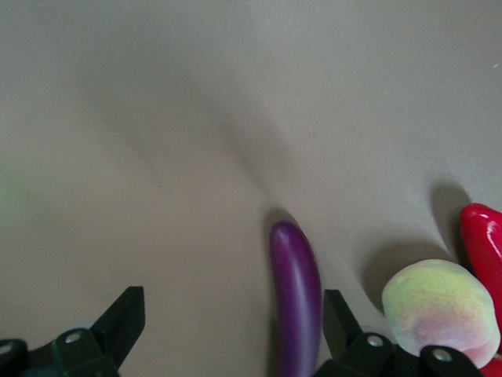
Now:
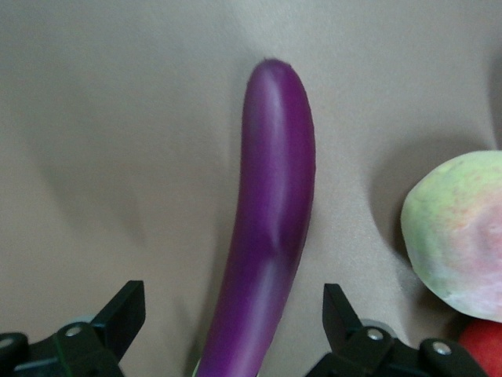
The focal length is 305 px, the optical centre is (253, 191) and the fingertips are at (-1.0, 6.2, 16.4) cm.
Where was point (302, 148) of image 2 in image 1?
[310, 278]
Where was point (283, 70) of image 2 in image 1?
[289, 227]
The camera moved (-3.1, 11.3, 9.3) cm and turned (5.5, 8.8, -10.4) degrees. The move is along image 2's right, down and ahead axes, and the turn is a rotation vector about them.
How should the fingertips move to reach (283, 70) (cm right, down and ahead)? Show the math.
In image 1: (289, 227)
Lens distortion: small
Without the rotation = (289, 227) rotated by (-5.5, -8.8, 10.4) degrees = (233, 259)
Disparity in y = 259 - 70 = 189 px
Pixels from centre = 259 - 191 = 68 px
Depth = (focal length × move down - pixels from centre × move ahead) / disparity = (305 × 11.3 - 68 × 9.3) / 189 = (3446.5 - 632.4) / 189 = 2814.1 / 189 = 14.9 cm
Right of the camera = (x - centre x) × depth / focal length = (283 - 253) × 14.9 / 305 = 1.5 cm
Down from the camera = (y - centre y) × depth / focal length = (70 - 191) × 14.9 / 305 = -5.9 cm
Offset = (right, down, depth) - fingertips = (1.5, -5.9, 14.9) - (-1.0, 6.2, 16.4) = (2.5, -12.1, -1.5) cm
If I closed now, would that point be between the fingertips? no
